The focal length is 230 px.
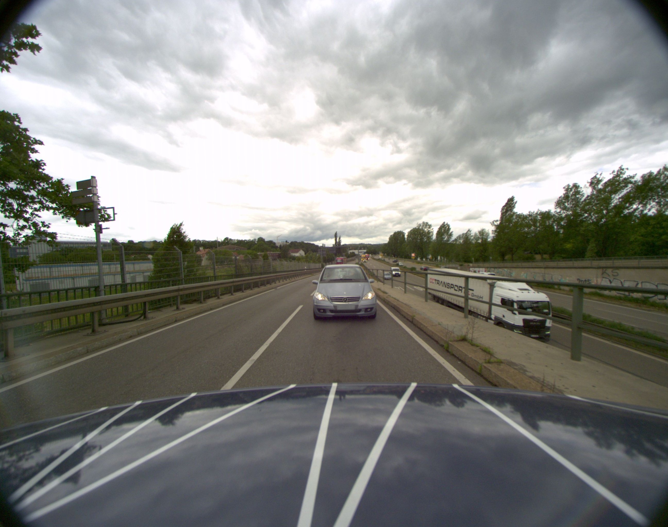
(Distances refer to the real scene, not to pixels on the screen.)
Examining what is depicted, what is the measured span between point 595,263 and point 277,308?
52.2 meters

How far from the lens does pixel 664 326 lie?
768 inches

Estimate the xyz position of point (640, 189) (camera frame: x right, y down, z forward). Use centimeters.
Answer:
(5044, -1273, 3880)

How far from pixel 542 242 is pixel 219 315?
6369 cm

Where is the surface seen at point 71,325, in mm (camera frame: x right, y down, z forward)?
(-6141, 1390, 5449)

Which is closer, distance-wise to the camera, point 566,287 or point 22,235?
point 22,235

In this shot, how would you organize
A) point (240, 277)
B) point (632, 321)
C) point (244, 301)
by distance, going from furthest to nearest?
point (632, 321)
point (240, 277)
point (244, 301)

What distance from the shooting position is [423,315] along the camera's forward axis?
6639mm

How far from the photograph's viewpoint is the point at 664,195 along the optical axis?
37761mm

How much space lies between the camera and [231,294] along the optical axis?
460 inches

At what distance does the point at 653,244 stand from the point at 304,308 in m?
50.3

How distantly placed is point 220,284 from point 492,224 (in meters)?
71.9

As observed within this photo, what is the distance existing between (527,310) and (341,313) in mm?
17889

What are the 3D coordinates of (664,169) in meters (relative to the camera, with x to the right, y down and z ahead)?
(54.32, -15.98, 38.75)

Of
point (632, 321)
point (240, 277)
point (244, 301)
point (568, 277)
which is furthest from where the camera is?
point (568, 277)

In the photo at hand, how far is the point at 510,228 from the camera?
5352cm

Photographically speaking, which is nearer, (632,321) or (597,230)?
(632,321)

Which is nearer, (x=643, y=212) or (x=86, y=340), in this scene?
(x=86, y=340)

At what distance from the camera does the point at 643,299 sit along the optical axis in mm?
26365

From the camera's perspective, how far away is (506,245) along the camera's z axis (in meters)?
57.3

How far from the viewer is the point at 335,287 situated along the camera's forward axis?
6.78 metres

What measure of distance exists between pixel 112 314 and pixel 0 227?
543cm

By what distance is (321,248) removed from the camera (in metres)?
71.9
